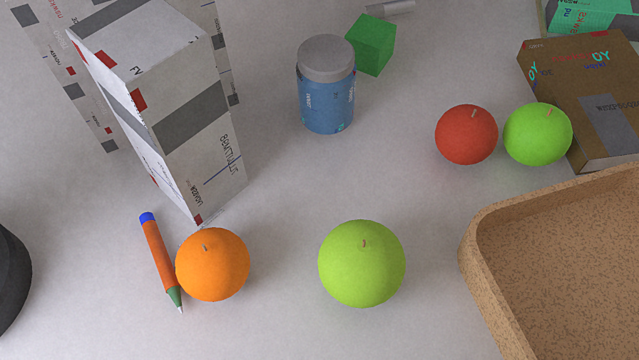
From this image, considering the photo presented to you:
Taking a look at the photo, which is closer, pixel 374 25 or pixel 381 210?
pixel 381 210

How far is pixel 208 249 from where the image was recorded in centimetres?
40.8

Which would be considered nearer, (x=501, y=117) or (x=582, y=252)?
(x=582, y=252)

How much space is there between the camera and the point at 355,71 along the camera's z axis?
48.8cm

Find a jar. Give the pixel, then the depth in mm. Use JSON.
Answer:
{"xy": [326, 83], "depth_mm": 472}

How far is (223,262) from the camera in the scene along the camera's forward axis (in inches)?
15.99

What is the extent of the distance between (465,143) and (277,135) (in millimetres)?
201

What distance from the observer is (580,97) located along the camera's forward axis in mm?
527

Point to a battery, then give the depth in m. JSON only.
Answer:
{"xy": [390, 8], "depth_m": 0.631}

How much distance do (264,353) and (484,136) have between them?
0.939 feet

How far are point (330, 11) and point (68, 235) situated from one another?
41.8 centimetres

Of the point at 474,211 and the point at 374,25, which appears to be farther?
the point at 374,25

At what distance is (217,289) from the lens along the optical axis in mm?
407

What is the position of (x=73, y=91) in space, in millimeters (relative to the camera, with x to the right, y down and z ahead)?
(-227, -82, 454)

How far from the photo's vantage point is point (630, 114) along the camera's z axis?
0.51 metres

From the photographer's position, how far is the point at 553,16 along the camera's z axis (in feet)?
1.98

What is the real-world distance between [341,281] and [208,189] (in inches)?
6.18

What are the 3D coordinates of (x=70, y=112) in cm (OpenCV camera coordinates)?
(-29.0, -7.8, 57.0)

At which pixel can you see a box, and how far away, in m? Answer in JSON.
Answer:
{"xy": [165, 100], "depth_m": 0.350}

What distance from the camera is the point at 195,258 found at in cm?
40.6

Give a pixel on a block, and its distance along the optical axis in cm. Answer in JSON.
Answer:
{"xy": [371, 43], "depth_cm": 55.5}
